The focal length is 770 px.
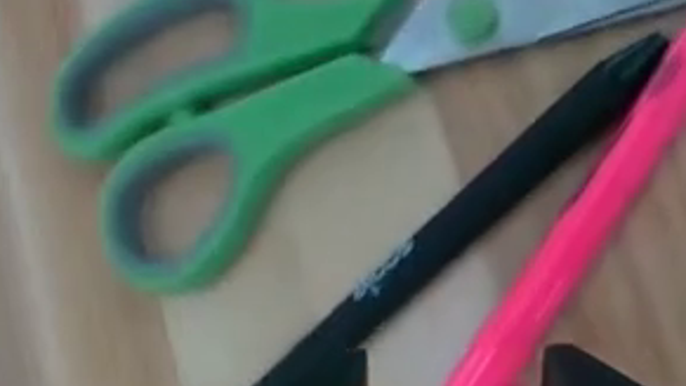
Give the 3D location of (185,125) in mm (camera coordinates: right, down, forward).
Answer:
(-38, -16, 190)

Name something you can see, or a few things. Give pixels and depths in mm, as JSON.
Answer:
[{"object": "pink pen", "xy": [559, 269], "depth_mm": 145}, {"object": "black pen", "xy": [442, 234], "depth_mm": 159}, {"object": "scissors", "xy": [335, 69], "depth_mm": 173}]

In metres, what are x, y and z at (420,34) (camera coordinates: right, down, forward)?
(0.017, -0.034, 0.168)

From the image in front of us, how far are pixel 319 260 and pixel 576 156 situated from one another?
0.063 metres

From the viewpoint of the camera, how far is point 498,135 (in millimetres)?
162

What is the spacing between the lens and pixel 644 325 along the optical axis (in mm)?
143

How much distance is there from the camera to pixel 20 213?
0.747 ft

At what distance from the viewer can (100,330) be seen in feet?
0.685

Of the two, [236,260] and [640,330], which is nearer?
[640,330]

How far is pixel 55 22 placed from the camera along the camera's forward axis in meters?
0.228

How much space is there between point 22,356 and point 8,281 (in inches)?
0.89

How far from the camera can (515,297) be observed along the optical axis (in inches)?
5.85

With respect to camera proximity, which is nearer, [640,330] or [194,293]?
[640,330]

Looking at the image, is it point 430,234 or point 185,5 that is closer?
point 430,234

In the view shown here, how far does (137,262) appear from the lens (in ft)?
0.645

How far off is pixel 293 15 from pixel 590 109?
0.238 ft

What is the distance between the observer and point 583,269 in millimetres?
145

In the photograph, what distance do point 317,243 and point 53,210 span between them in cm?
8.7
